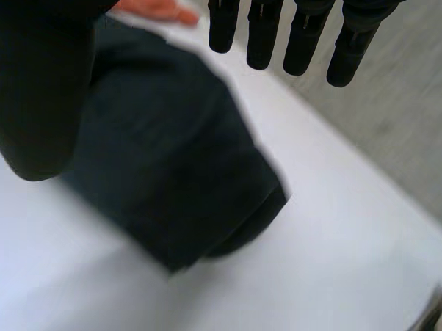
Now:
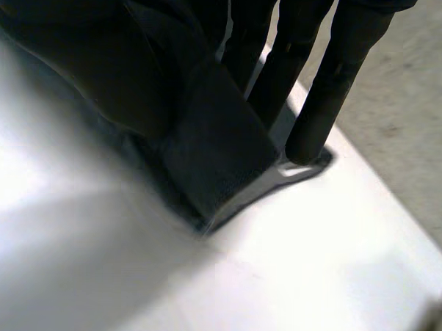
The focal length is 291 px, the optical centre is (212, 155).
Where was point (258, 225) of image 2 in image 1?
[267, 257]
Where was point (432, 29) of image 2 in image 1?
[408, 31]
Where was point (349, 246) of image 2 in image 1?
[354, 256]
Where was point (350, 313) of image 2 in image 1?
[359, 320]
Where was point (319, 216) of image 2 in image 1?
[322, 234]
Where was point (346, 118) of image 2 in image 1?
[343, 121]
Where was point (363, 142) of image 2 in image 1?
[361, 142]
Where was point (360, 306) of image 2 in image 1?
[369, 311]
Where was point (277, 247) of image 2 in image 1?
[287, 273]
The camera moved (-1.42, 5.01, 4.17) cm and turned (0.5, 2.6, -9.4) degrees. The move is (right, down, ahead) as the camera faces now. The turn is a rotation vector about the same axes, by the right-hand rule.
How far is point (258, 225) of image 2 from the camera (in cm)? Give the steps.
Same point in image 1: (267, 257)
Lens distortion: small
Corrected for the turn = (267, 257) rotated by (-0.5, -2.6, 9.4) degrees = (236, 266)
Parallax in y = 266 - 225 = 41 px
Pixels from centre = 266 - 155 = 111 px
Depth = (focal length * move down - pixels from centre * move ahead) / parallax = (291 * 5.01 - 111 * 4.17) / 41 = (1457.91 - 462.87) / 41 = 995.04 / 41 = 24.3 cm
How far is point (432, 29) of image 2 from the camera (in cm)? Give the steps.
Same point in image 1: (408, 31)
Lens distortion: small
Corrected for the turn = (408, 31) rotated by (-0.5, -2.6, 9.4) degrees = (405, 69)
Parallax in y = 69 - 29 = 40 px
Pixels from centre = 69 - 155 = -86 px
Depth = (focal length * move down - pixels from centre * move ahead) / parallax = (291 * 5.01 - (-86) * 4.17) / 40 = (1457.91 - (-358.62)) / 40 = 1816.53 / 40 = 45.4 cm
